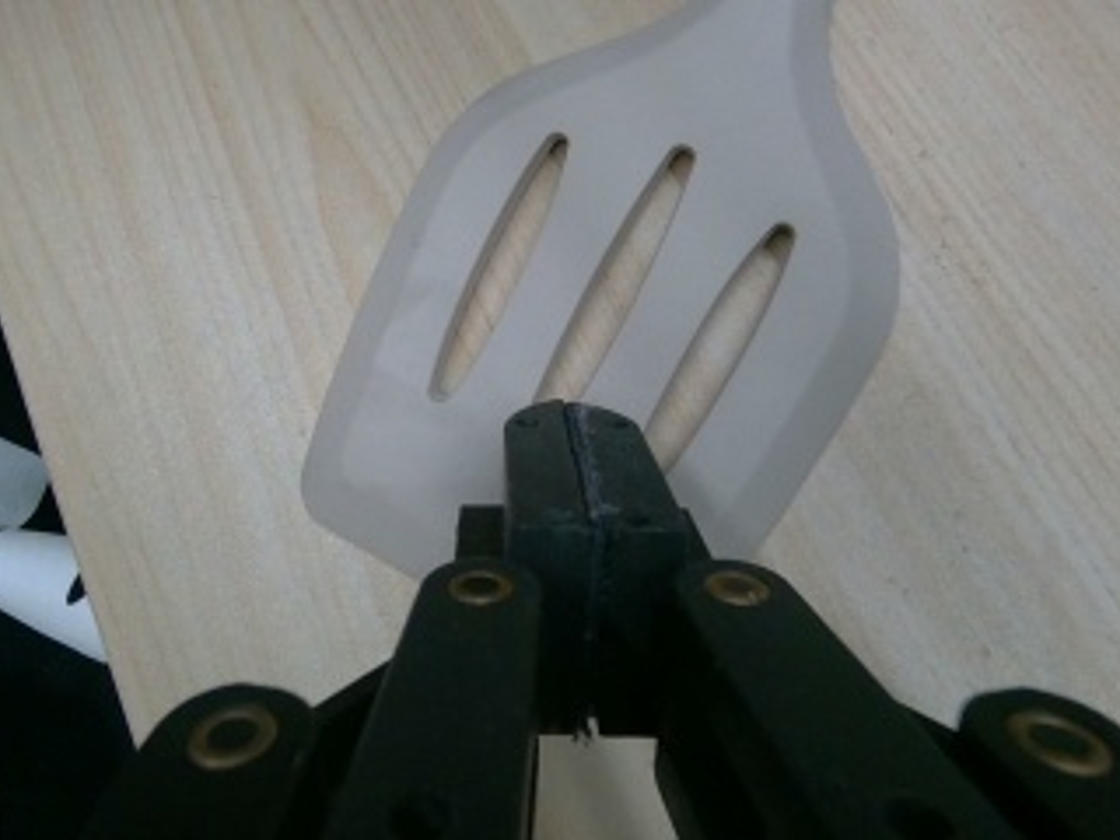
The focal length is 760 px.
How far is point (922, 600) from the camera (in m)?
0.106
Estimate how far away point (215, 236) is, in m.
0.131
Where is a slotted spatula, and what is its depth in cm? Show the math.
Location: (708, 89)
Endpoints: (365, 297), (893, 269)
Apparent size = √((893 - 365)² + (297 - 269)²) = 529 px
Real size ≈ 8.3 cm
Depth = focal length · real size / apparent size = 760 · 8.3 / 529 = 11.9 cm
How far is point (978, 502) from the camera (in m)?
0.108
